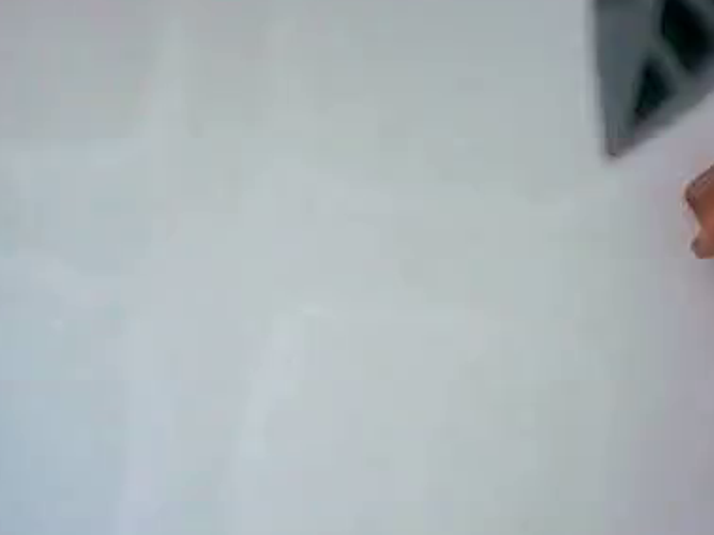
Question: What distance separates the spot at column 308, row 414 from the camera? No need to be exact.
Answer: 27cm.

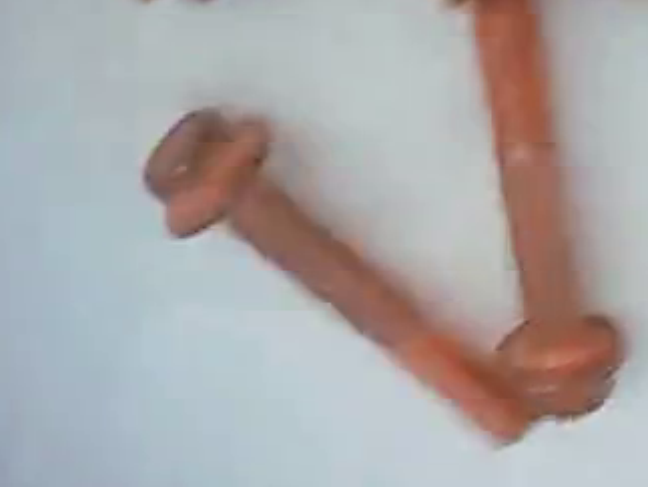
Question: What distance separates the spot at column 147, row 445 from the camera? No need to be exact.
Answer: 22cm.

